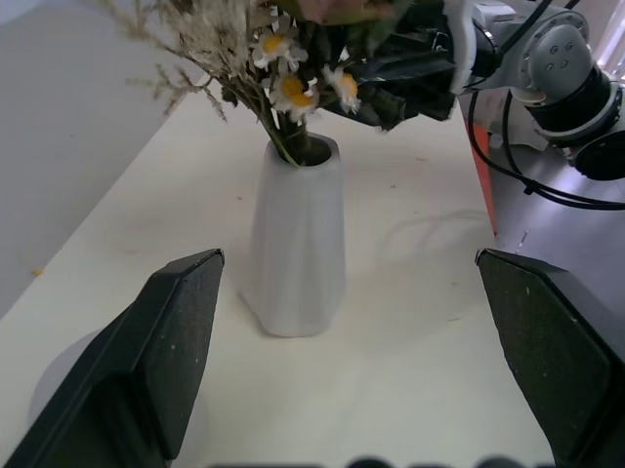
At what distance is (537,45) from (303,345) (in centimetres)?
26.7

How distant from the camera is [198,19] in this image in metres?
0.129

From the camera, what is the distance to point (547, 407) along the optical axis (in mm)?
73

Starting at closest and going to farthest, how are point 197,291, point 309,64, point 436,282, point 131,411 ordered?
point 131,411 < point 197,291 < point 309,64 < point 436,282

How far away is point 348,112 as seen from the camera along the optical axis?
0.563 ft

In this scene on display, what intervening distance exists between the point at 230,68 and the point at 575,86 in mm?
272

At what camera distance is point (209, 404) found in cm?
24.8

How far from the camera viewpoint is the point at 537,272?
79mm

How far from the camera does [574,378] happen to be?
0.066 metres

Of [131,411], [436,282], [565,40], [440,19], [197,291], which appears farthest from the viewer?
[436,282]

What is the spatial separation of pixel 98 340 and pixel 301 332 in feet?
0.735

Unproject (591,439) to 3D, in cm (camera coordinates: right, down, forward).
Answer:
(4.6, 3.4, 6.3)

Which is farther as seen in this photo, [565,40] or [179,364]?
[565,40]

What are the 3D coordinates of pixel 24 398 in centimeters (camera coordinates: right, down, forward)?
(-18.4, 10.6, 24.4)

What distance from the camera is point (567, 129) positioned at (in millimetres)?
314

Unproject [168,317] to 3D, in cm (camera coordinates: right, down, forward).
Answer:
(-2.6, 1.5, 6.8)

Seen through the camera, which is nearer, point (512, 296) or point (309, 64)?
point (512, 296)

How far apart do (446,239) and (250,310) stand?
0.196m

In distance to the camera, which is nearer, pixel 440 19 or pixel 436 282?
pixel 440 19

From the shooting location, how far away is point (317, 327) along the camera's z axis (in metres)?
0.280

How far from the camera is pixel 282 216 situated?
214 mm

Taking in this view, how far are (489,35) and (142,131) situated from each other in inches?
15.35

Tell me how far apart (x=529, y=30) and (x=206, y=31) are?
23.4cm
